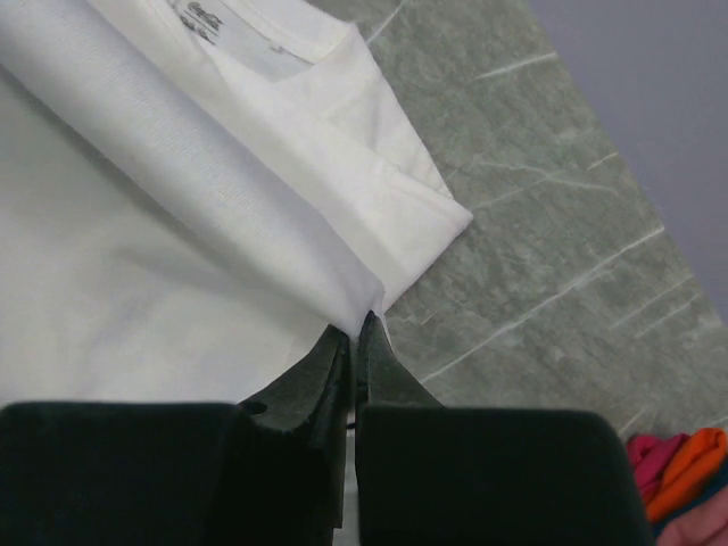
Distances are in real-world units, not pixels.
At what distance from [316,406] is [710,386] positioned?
0.387 m

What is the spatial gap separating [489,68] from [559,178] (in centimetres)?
8.4

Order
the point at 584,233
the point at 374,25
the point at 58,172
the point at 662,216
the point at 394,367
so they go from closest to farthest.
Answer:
the point at 394,367 < the point at 58,172 < the point at 374,25 < the point at 584,233 < the point at 662,216

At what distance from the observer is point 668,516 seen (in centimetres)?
26.2

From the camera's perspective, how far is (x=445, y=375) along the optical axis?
0.871 feet

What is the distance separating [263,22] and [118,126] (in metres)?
0.115

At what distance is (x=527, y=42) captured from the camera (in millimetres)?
288

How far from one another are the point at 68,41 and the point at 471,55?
214 millimetres

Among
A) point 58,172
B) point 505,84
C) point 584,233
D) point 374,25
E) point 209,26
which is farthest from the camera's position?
point 584,233

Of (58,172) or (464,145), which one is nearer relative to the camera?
(58,172)

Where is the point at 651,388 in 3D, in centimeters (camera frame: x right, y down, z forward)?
(20.3, 8.6, 32.3)

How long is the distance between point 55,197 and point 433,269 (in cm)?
18.9

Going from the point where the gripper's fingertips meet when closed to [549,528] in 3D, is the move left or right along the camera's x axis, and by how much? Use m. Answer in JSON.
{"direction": "right", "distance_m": 0.017}

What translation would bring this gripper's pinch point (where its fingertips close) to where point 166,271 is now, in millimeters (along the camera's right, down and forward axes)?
(-87, -18, 49)

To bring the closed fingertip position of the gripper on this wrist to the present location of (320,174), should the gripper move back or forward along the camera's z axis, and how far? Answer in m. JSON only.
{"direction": "forward", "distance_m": 0.073}

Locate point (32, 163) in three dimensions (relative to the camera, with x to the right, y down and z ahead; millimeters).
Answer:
(-141, -44, 183)

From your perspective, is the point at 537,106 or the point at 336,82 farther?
the point at 537,106

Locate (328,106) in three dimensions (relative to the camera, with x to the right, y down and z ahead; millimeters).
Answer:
(-23, -85, 230)

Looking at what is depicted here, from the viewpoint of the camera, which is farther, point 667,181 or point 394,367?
point 667,181

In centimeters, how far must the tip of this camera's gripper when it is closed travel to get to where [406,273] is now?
9.2

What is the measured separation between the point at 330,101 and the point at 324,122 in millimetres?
12

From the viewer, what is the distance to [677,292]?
33.2 cm

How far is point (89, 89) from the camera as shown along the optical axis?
14.4 centimetres

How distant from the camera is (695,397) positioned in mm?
339

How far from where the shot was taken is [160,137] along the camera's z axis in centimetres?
14.6

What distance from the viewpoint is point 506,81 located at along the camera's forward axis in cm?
28.2

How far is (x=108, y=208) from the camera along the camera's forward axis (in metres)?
0.192
